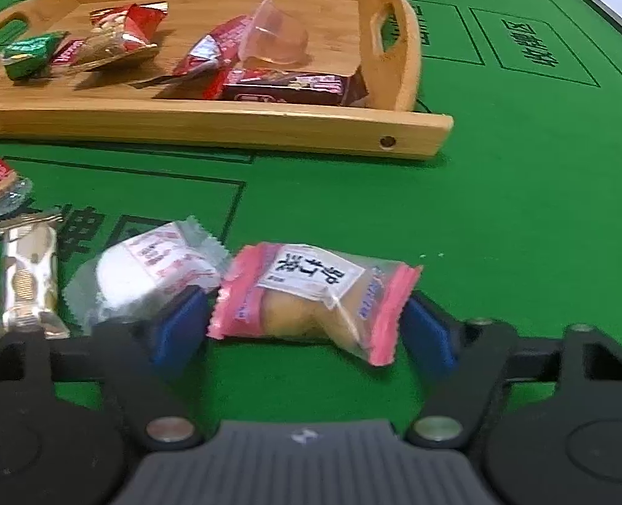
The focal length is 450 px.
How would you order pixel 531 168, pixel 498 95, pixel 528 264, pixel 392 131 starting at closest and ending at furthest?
1. pixel 528 264
2. pixel 392 131
3. pixel 531 168
4. pixel 498 95

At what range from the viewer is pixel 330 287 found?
0.486 ft

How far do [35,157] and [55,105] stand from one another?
0.113 ft

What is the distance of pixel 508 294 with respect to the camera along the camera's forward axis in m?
0.182

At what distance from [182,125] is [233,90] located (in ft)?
0.119

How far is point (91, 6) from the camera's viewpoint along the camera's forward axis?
0.384 metres

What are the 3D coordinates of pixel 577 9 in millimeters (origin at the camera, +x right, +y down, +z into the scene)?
(369, -316, 482)

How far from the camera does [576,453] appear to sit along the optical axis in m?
0.050

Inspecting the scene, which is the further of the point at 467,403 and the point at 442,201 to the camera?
the point at 442,201

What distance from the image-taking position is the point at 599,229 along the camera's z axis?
0.682 feet

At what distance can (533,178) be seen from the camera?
0.765ft

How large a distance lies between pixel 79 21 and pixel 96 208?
0.893 feet

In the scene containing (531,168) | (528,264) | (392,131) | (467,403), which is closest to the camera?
(467,403)

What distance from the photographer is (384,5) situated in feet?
1.059

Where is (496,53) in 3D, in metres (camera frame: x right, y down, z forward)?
(0.162, -0.166, 0.344)

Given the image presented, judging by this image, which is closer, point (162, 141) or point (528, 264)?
point (528, 264)

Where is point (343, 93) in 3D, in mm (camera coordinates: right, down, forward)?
(18, -86, 239)

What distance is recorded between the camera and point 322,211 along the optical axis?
0.212 m

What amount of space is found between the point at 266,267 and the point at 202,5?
32.4 centimetres

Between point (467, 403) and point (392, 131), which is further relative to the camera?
point (392, 131)

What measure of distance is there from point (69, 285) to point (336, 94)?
0.164m

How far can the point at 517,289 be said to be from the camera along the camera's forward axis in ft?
0.603

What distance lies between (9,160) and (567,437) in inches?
11.44
